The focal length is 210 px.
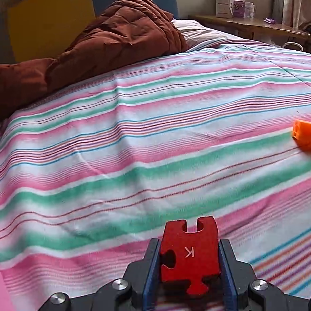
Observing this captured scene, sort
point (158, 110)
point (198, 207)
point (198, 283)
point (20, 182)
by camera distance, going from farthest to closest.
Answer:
point (158, 110)
point (20, 182)
point (198, 207)
point (198, 283)

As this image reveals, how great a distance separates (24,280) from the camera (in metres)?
0.105

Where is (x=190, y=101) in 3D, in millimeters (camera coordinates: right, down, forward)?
(42, -69, 258)

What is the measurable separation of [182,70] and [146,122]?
163 mm

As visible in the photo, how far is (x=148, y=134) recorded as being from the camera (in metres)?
0.212

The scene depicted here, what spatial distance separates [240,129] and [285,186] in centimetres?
8.2

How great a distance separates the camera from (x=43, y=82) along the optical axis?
33.2cm

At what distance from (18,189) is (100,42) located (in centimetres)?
31.4

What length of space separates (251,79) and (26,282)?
381 millimetres

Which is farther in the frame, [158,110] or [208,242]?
[158,110]

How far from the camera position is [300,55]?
0.449 metres

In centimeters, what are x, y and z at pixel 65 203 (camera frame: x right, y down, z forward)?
(-7.5, 3.7, 15.8)

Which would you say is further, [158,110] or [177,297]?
[158,110]

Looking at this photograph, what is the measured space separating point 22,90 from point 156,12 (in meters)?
0.367

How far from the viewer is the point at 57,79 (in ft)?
1.120

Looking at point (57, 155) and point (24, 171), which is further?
point (57, 155)

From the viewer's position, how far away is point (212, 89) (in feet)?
0.918

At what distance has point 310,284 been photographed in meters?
0.082

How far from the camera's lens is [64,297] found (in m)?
0.063

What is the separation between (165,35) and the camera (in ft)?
1.385

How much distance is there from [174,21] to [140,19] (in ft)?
0.774

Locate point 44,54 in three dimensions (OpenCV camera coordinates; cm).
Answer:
(-48.3, -44.7, 72.8)

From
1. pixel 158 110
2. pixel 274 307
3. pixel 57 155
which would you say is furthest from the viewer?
pixel 158 110
